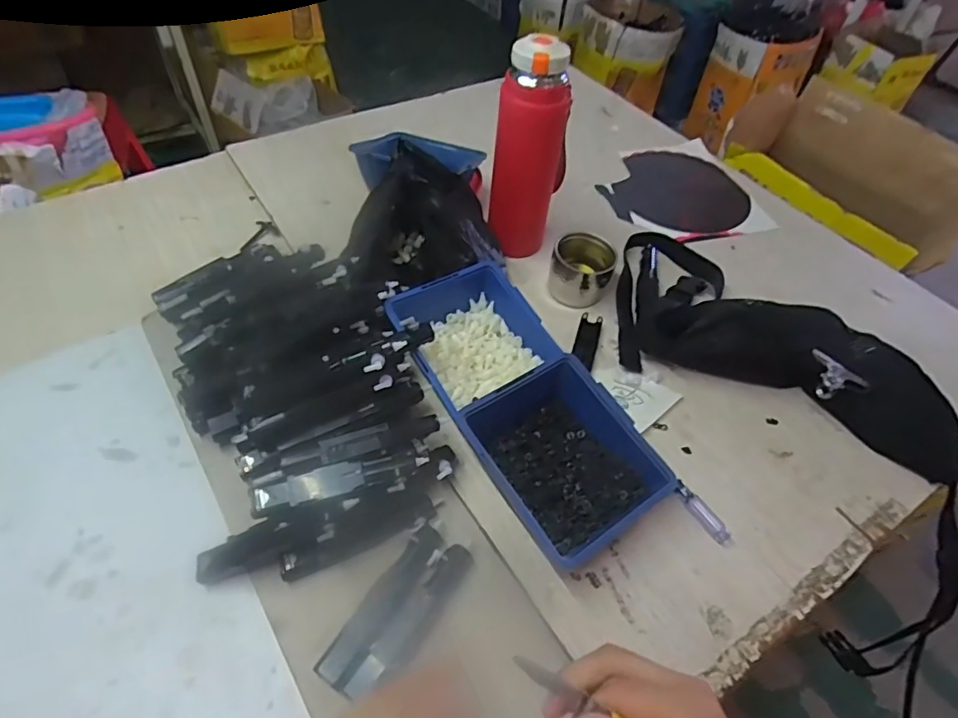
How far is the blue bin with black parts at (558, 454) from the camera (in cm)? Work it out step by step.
Endpoints: (506, 386), (623, 532)
Real size ≈ 15.3 cm
Size in pixels = sqrt((623 - 506)^2 + (532 - 386)^2) = 187 px
Focal length ≈ 540 px
Distance from the camera = focal length * real size / size in pixels = 540 * 15.3 / 187 = 44.2 cm
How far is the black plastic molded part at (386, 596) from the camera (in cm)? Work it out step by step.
Endpoints: (434, 528), (325, 681)
Real size ≈ 13.7 cm
Size in pixels = sqrt((434 - 325)^2 + (681 - 528)^2) = 188 px
Distance from the camera = focal length * real size / size in pixels = 540 * 13.7 / 188 = 39.4 cm
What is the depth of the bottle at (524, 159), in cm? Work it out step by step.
Endpoints: (542, 34), (518, 258)
Real size ≈ 23.5 cm
Size in pixels = sqrt((542 - 518)^2 + (258 - 34)^2) = 225 px
Distance from the camera = focal length * real size / size in pixels = 540 * 23.5 / 225 = 56.4 cm
